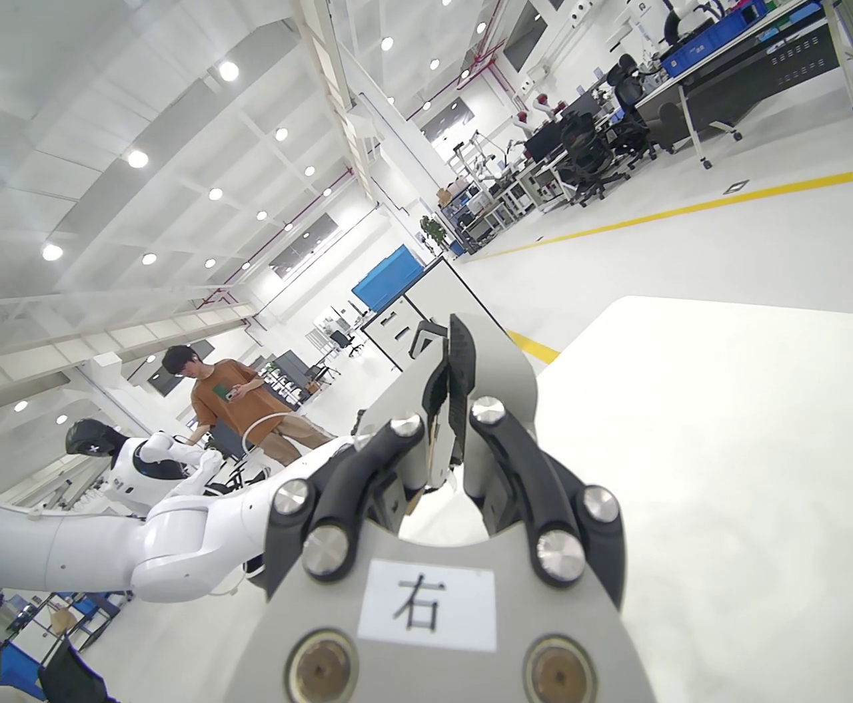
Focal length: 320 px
what length is the white tag near column 413, row 604
Answer in centimetres. Digits only.
2.4

Give me the range from the camera to the white tag near column 413, row 604. Answer in centimetres. Digits only.
5.7

